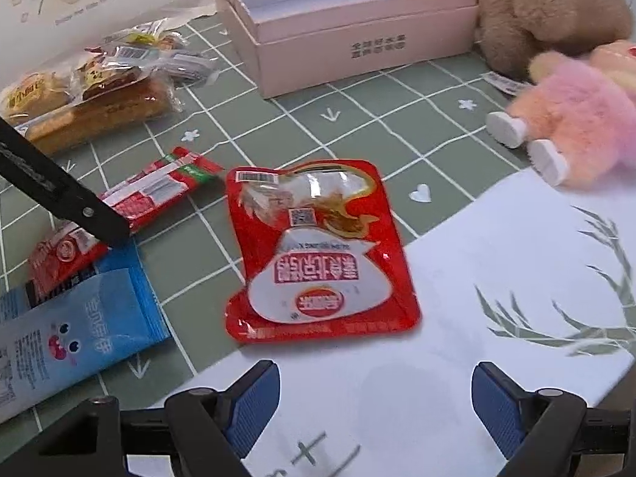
- If you flipped this picture across its vertical axis, on which side of the blue packet at <22, 347> would the brown plush toy at <537, 3> be: left or right?
Options: right | left
- left
- Suppose two grippers wait at opposite side edges of the image. Which one, left or right, has the shorter reach to the blue packet at <22, 347>?
Options: right | left
- left
